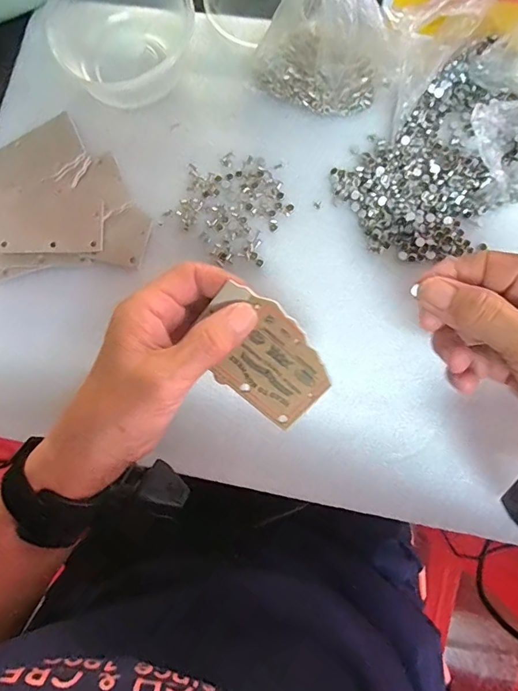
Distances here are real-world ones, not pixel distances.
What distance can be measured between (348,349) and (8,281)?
0.879ft

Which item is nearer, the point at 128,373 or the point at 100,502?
the point at 128,373

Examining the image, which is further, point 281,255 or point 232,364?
point 281,255

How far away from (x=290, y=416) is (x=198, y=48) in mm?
325

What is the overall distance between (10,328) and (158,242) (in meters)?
0.136

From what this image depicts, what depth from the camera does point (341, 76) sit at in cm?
34.8

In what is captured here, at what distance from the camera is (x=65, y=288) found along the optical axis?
358 millimetres

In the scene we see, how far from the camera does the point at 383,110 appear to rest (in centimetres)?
35.5

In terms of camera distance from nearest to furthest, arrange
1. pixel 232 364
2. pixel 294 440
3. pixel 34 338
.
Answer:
pixel 232 364 → pixel 294 440 → pixel 34 338

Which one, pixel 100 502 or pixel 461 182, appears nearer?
pixel 100 502

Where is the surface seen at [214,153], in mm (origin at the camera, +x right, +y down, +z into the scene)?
(-35, -153, 359)

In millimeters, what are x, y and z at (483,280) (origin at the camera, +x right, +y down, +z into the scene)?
(120, -35, 243)

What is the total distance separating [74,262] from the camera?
0.352m

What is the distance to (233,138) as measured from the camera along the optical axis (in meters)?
0.362

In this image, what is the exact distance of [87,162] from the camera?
1.185 ft

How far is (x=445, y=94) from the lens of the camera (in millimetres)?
350

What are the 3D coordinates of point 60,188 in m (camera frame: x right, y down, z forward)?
(-0.154, -0.122, 0.353)

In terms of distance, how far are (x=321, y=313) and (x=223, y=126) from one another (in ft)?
0.568

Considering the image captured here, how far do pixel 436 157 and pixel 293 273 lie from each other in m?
0.140

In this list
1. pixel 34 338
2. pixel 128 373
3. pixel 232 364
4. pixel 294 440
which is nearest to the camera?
pixel 128 373

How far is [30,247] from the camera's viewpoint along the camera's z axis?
0.347 meters

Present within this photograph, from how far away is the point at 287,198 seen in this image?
34.9cm

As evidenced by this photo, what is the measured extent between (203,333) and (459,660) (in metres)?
1.073
